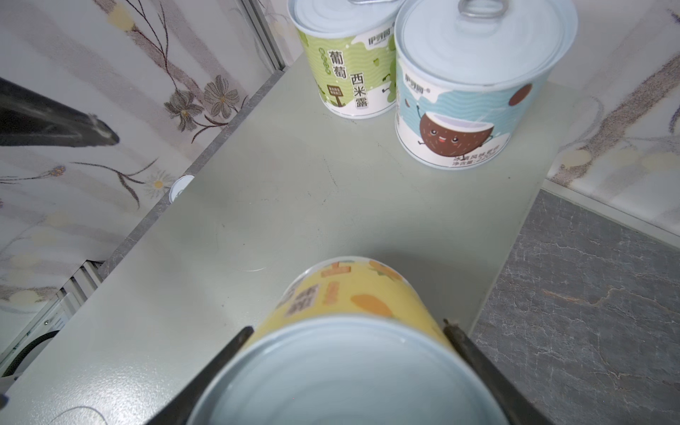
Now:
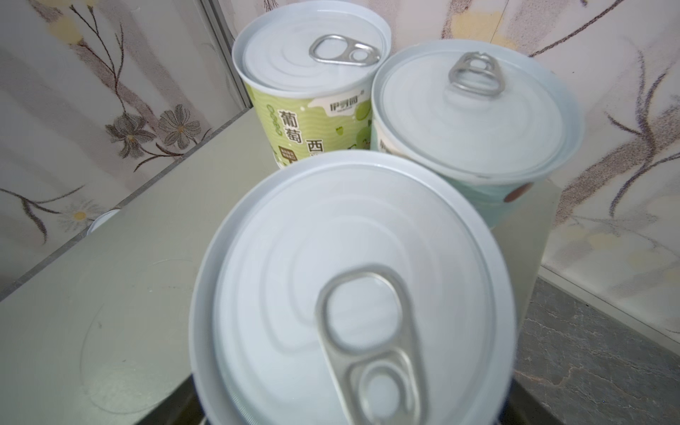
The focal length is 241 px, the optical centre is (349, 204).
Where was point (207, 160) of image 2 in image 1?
[268, 109]
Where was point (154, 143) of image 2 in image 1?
[203, 116]
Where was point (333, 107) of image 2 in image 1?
[370, 41]
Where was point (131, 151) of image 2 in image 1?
[186, 124]
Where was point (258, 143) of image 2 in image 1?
[305, 89]
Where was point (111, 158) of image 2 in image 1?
[172, 132]
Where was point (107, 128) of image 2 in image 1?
[166, 105]
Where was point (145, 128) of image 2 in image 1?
[194, 101]
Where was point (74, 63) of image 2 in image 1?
[132, 49]
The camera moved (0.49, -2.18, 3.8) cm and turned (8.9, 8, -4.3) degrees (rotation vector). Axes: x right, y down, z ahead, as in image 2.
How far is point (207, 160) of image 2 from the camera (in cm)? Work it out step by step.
In image 1: (268, 109)
Lens distortion: small
With the camera's turn undone = (268, 109) rotated by (-8.9, -8, 4.3) degrees = (240, 139)
Shift in x = 240 - 207 = 33 px
Pixels from centre = 240 - 349 = -109 px
Depth = (focal length * move right - pixels from centre * move ahead) / shift = (241 * 0.49 - (-109) * 3.8) / 33 = (118.09 - (-414.2)) / 33 = 532.29 / 33 = 16.1 cm
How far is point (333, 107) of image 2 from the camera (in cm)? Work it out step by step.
In image 1: (370, 41)
Lens distortion: small, but non-square pixels can throw off triangulation
Estimated depth ~ 10.4 cm
